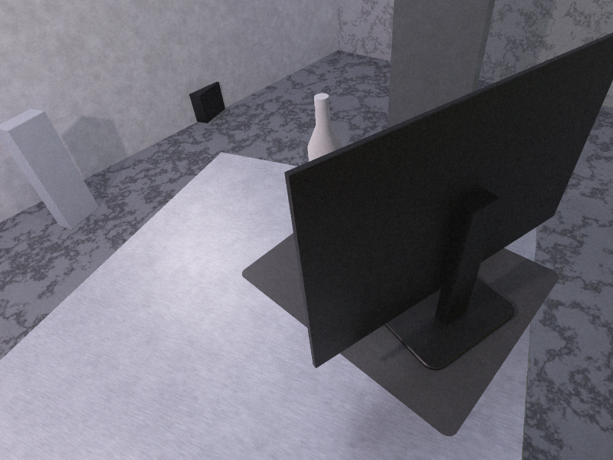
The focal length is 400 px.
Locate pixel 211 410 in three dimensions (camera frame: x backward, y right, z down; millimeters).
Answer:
(-665, -158, 299)

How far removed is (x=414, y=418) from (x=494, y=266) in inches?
14.80

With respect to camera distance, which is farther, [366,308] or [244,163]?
[244,163]

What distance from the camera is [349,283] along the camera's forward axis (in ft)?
1.723

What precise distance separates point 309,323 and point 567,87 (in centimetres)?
47.8

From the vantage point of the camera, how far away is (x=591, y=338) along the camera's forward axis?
1561 millimetres

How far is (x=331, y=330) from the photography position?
22.35 inches

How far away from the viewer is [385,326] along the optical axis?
752 millimetres

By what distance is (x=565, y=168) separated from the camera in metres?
0.703

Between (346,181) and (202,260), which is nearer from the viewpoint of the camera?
(346,181)

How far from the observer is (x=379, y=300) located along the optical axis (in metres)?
0.597

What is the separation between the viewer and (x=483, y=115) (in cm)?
48.1

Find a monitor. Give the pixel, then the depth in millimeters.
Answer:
[439, 208], 545 millimeters

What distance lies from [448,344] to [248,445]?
1.224 ft

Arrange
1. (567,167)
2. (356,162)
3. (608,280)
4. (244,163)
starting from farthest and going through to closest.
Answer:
(608,280) → (244,163) → (567,167) → (356,162)

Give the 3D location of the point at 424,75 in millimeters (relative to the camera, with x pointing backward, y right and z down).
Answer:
(-2255, 665, -868)

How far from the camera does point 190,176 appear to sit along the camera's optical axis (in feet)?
8.671

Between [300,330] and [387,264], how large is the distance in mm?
285
